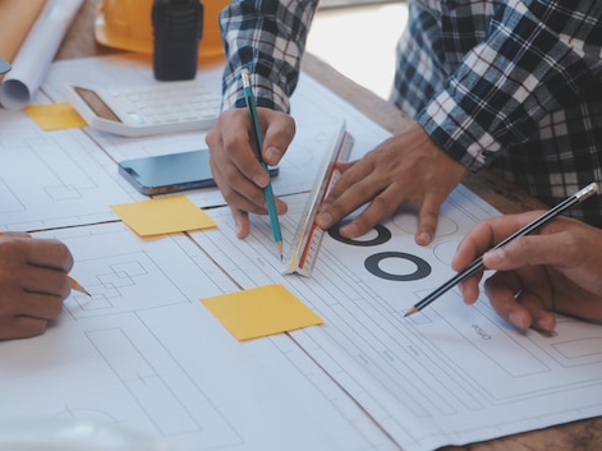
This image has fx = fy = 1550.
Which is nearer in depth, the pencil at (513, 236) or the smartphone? The pencil.
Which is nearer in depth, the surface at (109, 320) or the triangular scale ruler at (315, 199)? The surface at (109, 320).
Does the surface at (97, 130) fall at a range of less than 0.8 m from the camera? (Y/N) N.
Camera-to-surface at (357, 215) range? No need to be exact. 1.4 m.
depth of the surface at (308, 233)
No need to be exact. 1.4 m.
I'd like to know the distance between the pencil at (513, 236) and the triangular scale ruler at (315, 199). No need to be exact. 0.2 m.
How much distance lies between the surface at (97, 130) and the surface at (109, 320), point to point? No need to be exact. 0.4 m.
